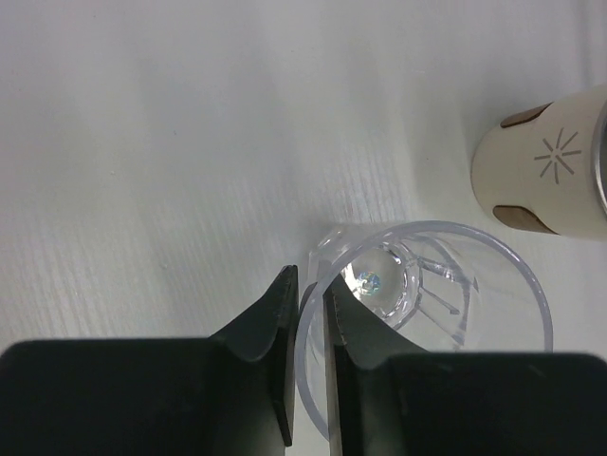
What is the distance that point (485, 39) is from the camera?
213 mm

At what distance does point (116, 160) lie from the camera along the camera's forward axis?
0.577 ft

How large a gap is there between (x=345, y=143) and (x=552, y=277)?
6.32 inches

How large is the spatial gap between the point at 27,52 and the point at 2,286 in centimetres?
10.7

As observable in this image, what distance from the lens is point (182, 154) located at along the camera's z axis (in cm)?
18.2

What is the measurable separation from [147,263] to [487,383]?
0.179 metres

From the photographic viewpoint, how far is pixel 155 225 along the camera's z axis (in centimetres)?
18.2

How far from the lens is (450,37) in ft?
0.683

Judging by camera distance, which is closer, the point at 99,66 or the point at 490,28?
the point at 99,66

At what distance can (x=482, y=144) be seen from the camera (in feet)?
0.695

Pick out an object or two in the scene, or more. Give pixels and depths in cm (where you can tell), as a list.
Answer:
- short cup (545, 171): 16.2 cm
- clear cup (445, 285)

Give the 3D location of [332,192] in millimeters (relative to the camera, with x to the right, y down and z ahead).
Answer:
(13, -20, 200)

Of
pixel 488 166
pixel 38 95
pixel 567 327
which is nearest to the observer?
pixel 38 95

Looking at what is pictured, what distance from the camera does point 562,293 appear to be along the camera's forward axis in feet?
0.780

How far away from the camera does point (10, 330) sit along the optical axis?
0.171 meters

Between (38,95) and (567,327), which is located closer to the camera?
(38,95)

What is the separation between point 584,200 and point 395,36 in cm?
12.6

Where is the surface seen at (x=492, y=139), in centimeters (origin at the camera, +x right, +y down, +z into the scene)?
(10.3, -5.0, 20.5)
